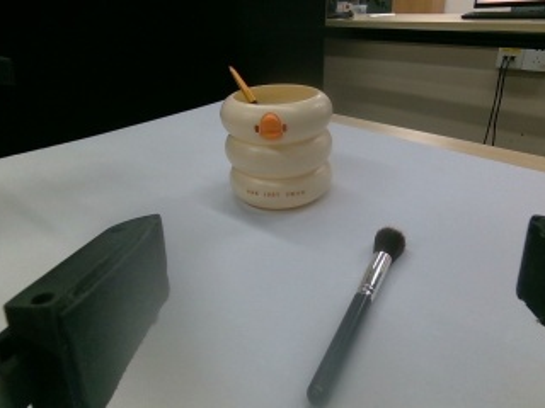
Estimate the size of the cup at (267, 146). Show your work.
Real size ≈ 9.7 cm
Opposite edges: (225, 146), (331, 146)
Size in pixels = 331 − 225 = 106 px
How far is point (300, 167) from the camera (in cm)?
32.7
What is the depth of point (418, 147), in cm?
47.8
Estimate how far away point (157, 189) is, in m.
0.398
